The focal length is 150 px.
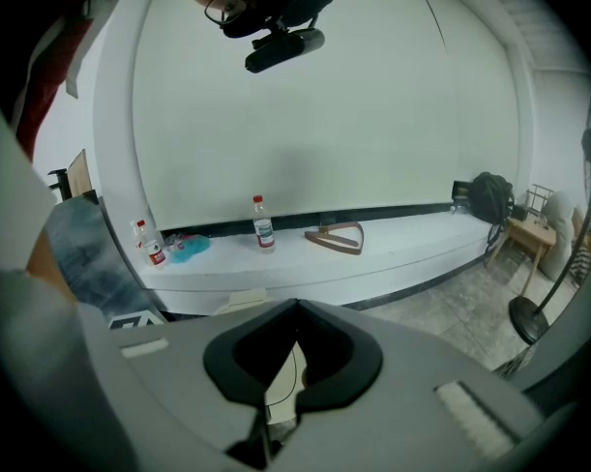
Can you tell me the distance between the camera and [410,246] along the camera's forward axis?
519 millimetres

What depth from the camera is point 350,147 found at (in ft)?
1.652

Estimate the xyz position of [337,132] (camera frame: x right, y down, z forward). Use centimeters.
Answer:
(16.0, -39.6, 47.4)

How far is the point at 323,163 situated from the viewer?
1.742ft

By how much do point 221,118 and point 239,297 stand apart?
622 mm

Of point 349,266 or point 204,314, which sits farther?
point 204,314

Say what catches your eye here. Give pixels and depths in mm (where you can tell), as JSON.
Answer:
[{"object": "white ledge", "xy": [393, 251], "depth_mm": 513}, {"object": "wooden hanger", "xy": [336, 239]}]

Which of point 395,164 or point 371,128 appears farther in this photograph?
point 395,164

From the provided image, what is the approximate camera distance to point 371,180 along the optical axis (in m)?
0.570

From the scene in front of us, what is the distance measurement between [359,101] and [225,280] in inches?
34.25

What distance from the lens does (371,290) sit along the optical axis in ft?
2.034

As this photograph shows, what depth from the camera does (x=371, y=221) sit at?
743 millimetres

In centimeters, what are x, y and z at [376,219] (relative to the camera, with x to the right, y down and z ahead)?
(45.7, -9.3, 75.2)

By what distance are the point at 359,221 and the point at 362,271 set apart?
312 millimetres

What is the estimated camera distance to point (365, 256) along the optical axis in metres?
0.509

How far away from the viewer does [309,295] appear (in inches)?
22.92

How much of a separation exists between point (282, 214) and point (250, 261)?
23.9cm
